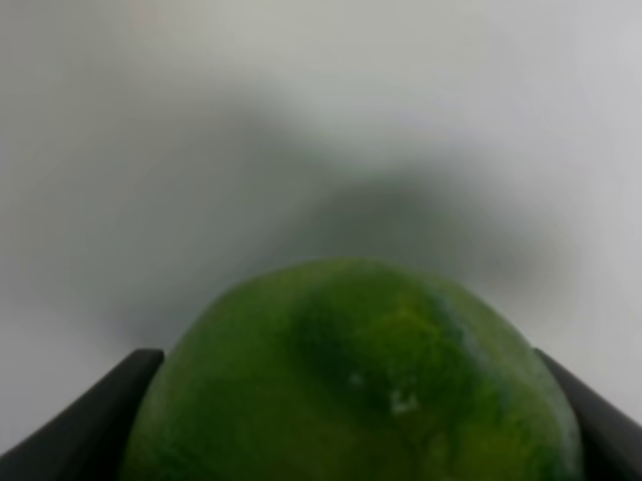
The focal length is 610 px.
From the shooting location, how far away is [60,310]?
6.19 inches

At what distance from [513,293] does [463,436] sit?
0.070m

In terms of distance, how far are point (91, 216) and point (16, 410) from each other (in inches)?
2.79

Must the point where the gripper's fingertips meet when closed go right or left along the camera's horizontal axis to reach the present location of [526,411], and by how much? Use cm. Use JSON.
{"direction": "right", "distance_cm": 2.4}

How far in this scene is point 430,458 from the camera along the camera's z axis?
0.248ft

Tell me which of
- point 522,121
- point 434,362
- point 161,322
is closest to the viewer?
point 434,362

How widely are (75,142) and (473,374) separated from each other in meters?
0.099

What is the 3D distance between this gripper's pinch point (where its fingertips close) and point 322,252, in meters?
0.034

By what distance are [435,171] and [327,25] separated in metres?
0.037

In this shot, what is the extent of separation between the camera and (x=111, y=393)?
9.6cm

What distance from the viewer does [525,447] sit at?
0.256 feet

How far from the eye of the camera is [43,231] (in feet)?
0.480

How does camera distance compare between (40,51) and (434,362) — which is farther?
(40,51)

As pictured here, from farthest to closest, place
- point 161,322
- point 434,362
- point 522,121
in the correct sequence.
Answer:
point 161,322, point 522,121, point 434,362

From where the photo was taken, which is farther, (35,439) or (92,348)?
(92,348)

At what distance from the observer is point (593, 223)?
131 mm

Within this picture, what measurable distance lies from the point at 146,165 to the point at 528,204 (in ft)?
0.272

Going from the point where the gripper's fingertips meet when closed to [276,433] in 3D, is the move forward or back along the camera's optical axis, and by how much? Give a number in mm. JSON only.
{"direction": "back", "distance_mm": 41}

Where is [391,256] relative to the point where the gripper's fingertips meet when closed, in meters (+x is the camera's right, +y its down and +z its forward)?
(0.013, -0.027, 0.019)

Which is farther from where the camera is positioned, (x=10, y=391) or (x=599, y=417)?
(x=10, y=391)

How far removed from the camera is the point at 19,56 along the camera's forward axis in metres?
0.125

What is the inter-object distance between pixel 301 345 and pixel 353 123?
58 millimetres

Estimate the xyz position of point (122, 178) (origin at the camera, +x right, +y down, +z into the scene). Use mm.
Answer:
(-45, -14, 137)

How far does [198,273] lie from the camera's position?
0.482ft

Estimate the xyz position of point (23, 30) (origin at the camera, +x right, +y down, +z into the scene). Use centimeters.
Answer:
(-5.9, -4.2, 12.2)

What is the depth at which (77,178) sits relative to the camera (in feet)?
0.454

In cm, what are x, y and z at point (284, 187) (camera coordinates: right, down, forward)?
(-0.9, -1.2, 13.4)
